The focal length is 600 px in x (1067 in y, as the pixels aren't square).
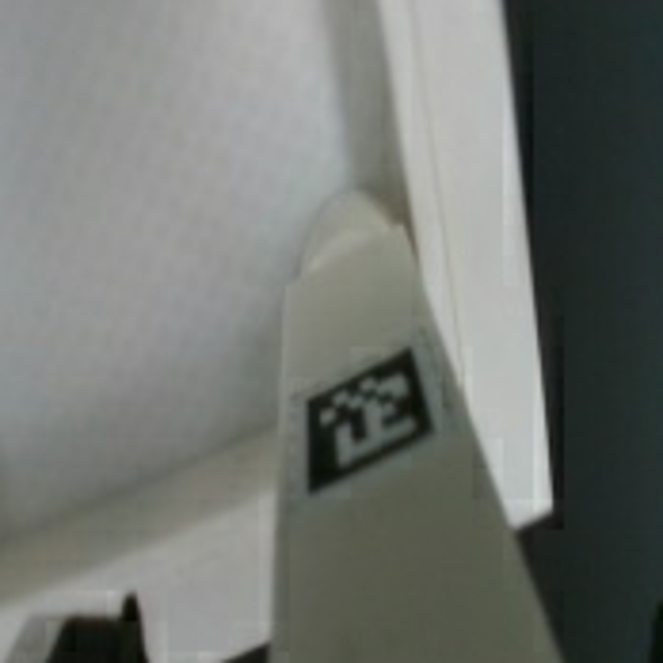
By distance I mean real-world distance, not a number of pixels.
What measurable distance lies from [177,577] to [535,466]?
10.9 cm

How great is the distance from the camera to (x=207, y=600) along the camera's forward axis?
0.187m

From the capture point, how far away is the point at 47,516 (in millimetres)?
204

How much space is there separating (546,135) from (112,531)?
15.2 cm

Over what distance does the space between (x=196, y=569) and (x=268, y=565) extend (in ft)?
0.072

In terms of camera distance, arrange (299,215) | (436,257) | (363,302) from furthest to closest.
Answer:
(299,215)
(436,257)
(363,302)

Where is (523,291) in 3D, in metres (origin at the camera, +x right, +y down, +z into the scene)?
(0.053, -0.006, 0.164)

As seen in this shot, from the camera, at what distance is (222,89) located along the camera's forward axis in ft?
0.586

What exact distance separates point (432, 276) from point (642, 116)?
0.077 metres

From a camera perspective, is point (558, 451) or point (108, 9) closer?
point (108, 9)

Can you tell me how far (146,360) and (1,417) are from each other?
0.047 metres

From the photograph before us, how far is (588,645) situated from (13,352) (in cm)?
20.6

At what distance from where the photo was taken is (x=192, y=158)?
0.598 feet

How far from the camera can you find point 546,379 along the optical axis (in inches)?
7.86

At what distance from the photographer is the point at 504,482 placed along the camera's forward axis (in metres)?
0.177

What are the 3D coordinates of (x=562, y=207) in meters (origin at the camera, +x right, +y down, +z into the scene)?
(0.073, -0.022, 0.189)

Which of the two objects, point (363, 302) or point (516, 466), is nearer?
point (363, 302)

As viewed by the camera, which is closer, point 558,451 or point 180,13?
point 180,13

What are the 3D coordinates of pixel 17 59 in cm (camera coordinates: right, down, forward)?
(-8.9, -4.4, 17.6)

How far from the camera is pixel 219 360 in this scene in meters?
0.194

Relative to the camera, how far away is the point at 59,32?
0.575 ft

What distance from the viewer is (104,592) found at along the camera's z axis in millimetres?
163

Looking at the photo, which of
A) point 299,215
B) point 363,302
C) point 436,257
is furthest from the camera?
point 299,215
